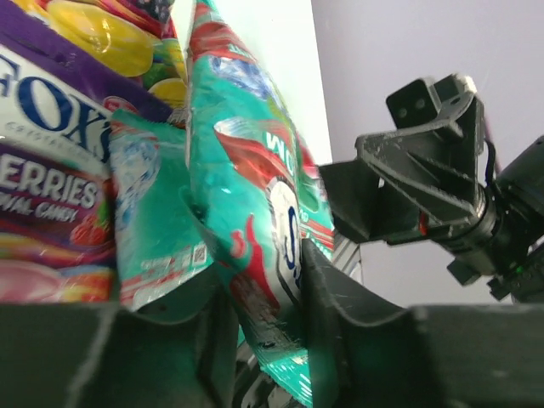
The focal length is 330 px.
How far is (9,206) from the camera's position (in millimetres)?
114

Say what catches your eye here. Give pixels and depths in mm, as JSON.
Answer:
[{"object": "purple bag", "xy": [51, 170], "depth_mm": 127}, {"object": "upright teal bag", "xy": [246, 170], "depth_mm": 96}]

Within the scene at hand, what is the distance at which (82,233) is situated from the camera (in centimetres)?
14.5

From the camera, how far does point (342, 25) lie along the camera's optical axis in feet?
1.742

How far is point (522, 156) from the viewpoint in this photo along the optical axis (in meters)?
0.261

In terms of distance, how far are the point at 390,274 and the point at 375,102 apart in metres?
0.316

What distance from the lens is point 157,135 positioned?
0.597ft

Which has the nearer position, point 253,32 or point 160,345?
point 160,345

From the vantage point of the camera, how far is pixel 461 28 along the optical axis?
46.4 centimetres

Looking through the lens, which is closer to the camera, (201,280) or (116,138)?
(201,280)

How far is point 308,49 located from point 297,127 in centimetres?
12.4

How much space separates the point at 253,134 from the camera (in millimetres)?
103

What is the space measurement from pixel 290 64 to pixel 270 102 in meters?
0.330

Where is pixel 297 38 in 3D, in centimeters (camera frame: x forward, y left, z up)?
(43.6, -3.0, 22.2)

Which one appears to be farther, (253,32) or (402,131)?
(253,32)

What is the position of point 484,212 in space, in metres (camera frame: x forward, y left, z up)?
(0.243, -0.154, -0.005)

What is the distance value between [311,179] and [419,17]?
459mm

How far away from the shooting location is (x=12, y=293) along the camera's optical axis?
0.393ft
